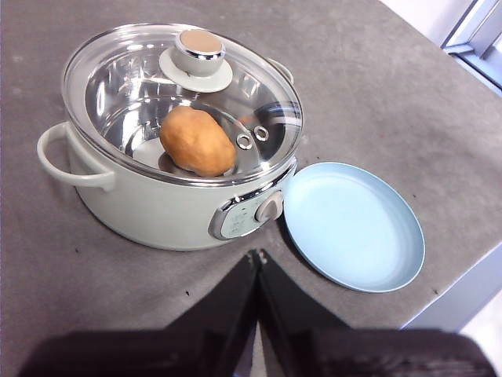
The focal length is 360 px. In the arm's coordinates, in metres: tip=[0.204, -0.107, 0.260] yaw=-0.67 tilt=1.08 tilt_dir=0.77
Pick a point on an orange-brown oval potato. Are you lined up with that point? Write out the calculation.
Orange-brown oval potato: at (198, 140)
Going straight down, the gripper lands: below the image
Offset right in the image ~ -0.027 m
Offset up in the image ~ 0.218 m
Image right, in the arm's axes = (cos(yaw), sin(yaw)) = (cos(-0.67), sin(-0.67)) = (0.784, -0.621)
Image up, in the arm's axes = (-sin(yaw), cos(yaw)) = (0.621, 0.784)
Move = offset right * image right + offset up * image up = -0.027 * (0.784, -0.621) + 0.218 * (0.621, 0.784) = (0.114, 0.188) m
New position = tip + move = (0.204, -0.107) + (0.114, 0.188) = (0.318, 0.081) m
Length of the move = sqrt(0.114**2 + 0.188**2) = 0.220 m
Lined up (within 0.02 m)? 0.220 >= 0.02, so no
